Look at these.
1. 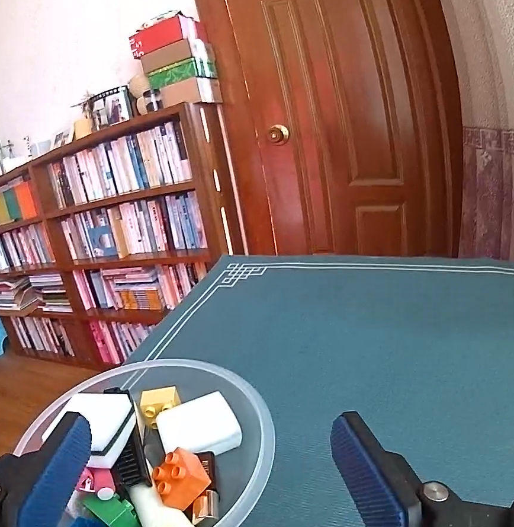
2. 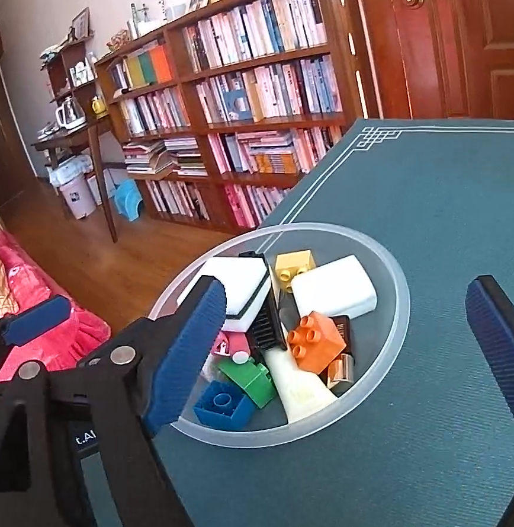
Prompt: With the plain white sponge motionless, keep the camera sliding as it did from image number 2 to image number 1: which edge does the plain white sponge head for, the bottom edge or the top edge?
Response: the bottom edge

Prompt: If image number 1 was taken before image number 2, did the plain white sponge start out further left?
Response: yes

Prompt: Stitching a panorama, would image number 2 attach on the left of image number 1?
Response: yes

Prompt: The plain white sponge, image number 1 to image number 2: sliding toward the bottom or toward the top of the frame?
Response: toward the top

